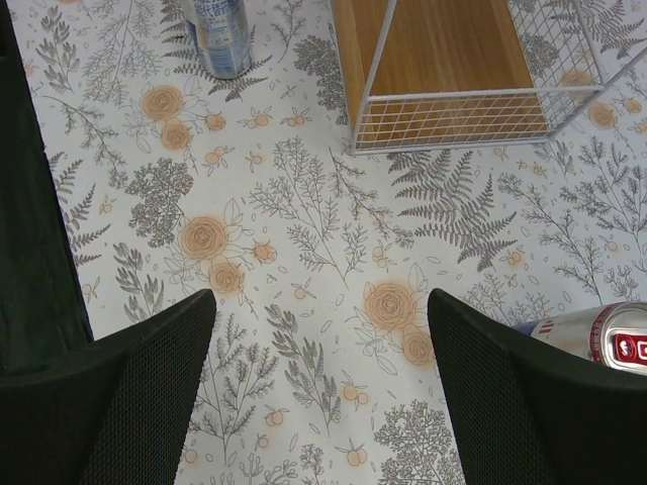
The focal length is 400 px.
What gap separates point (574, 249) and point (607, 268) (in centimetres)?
3.2

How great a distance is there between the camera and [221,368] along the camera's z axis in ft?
1.036

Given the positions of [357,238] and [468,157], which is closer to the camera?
[357,238]

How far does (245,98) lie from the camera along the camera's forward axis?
0.389 m

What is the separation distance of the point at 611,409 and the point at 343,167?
1.093ft

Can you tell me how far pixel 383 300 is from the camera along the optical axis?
338 mm

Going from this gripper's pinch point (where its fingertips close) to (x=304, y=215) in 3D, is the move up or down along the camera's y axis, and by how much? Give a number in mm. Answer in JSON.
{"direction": "up", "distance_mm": 47}

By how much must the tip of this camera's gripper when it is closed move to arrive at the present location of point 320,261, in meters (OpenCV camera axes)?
(-0.001, -0.007, 0.196)

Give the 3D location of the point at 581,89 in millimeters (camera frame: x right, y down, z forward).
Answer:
(207, -126, 315)

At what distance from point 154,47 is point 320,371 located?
0.358m

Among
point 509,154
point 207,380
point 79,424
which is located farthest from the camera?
point 509,154

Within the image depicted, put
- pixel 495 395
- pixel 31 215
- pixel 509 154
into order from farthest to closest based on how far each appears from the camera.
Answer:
pixel 509 154
pixel 31 215
pixel 495 395

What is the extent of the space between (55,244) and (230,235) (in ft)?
0.496

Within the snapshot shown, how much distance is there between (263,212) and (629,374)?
309 millimetres

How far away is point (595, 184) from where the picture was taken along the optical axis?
0.380 meters

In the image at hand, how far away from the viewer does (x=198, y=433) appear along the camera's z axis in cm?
30.1

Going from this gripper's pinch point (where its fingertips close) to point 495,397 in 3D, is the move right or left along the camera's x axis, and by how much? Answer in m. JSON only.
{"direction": "right", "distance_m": 0.041}

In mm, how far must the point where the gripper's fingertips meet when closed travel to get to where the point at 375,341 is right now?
193

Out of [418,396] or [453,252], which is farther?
[453,252]

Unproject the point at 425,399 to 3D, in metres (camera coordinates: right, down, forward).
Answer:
(0.081, 0.122, 0.316)

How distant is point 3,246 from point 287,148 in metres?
0.259

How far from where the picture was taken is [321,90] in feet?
1.298

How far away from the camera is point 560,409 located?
0.217 ft

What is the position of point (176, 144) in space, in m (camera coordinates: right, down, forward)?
(-0.138, -0.096, 0.371)

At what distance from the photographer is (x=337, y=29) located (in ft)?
1.338

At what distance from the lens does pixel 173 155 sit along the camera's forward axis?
36.7 cm

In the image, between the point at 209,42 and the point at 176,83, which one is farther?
the point at 176,83
